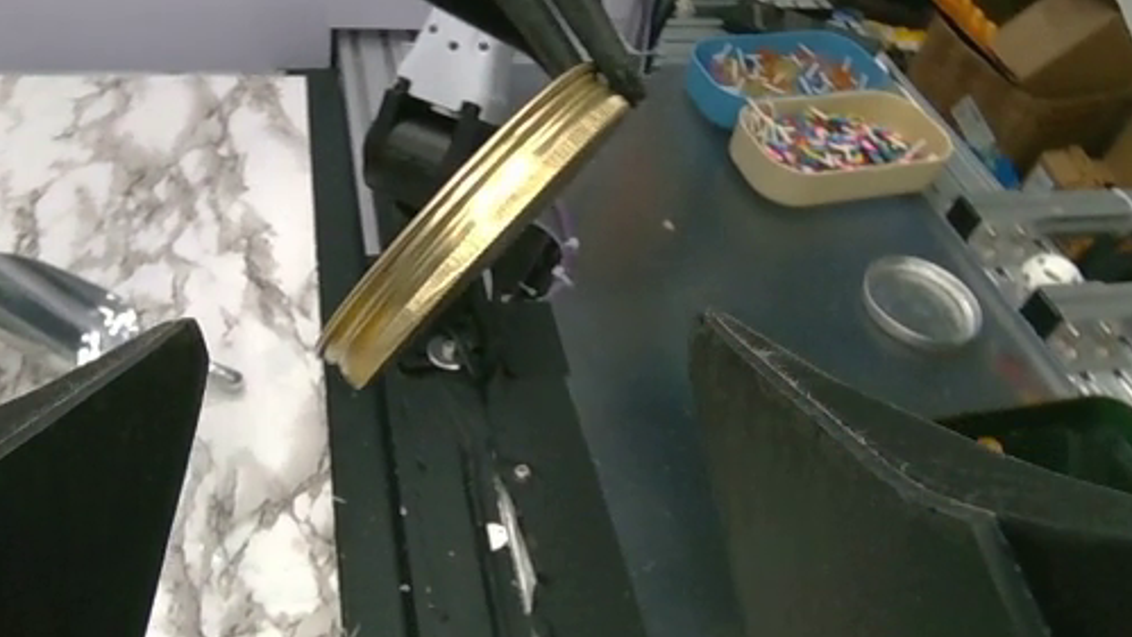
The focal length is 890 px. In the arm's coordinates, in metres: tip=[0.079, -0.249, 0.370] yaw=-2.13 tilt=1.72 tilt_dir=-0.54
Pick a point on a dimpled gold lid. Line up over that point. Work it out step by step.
Dimpled gold lid: at (531, 153)
Spot straight below the gripper: below the image
Error right in the image ≈ 0.015 m
Error up in the image ≈ 0.032 m
Image right, in the arm's axes = (cos(yaw), sin(yaw)) = (cos(-2.13), sin(-2.13)) = (-0.531, -0.848)
Image up, in the arm's axes = (-sin(yaw), cos(yaw)) = (0.848, -0.531)
Move = error right * image right + error up * image up = 0.015 * (-0.531, -0.848) + 0.032 * (0.848, -0.531) = (0.019, -0.030) m
Goal = tip + move = (0.079, -0.249) + (0.019, -0.030) = (0.098, -0.279) m
Distance to move = sqrt(0.019^2 + (-0.030)^2) = 0.036 m
Lined up before the move (within 0.02 m)? 0.036 >= 0.02, so no
